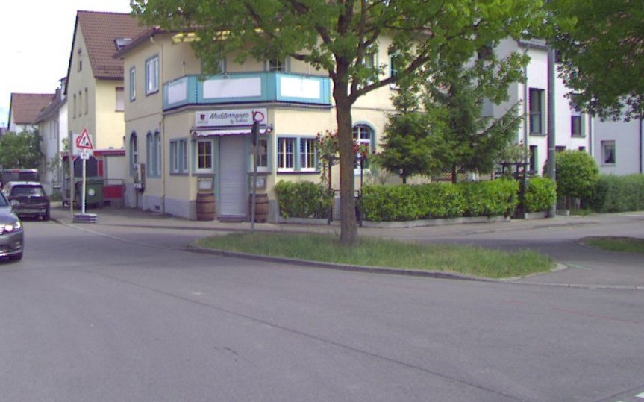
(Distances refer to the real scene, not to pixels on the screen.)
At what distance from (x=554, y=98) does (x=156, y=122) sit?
54.5 ft

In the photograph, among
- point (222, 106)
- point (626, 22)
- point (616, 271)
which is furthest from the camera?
point (222, 106)

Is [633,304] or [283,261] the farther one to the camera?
[283,261]

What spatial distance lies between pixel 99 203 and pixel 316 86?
40.9 ft

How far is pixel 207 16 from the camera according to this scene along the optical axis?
14.3 m

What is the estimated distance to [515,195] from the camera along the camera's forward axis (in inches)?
1226

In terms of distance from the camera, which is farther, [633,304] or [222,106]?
[222,106]

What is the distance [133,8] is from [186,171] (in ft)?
42.1

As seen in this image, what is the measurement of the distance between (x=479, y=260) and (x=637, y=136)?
42306 millimetres

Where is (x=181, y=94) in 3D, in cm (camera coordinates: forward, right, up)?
(2642, -506, 371)

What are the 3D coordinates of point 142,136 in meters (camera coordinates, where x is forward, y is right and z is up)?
(31.57, -7.84, 2.68)

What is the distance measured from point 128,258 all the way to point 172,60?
53.2ft

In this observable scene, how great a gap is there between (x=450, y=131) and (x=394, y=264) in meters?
16.1

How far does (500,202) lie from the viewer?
3009 cm

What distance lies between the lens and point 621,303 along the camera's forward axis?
9378 mm

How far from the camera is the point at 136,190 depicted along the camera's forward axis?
32.0 metres

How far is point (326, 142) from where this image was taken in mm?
25384

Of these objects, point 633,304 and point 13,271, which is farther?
point 13,271

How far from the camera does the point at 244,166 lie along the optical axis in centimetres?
2586

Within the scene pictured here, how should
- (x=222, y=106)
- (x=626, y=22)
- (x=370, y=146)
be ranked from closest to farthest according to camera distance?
(x=626, y=22) → (x=222, y=106) → (x=370, y=146)

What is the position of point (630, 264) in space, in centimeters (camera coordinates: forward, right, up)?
(1367, 494, -98)

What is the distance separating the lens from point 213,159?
2578cm

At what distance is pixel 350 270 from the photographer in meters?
12.0
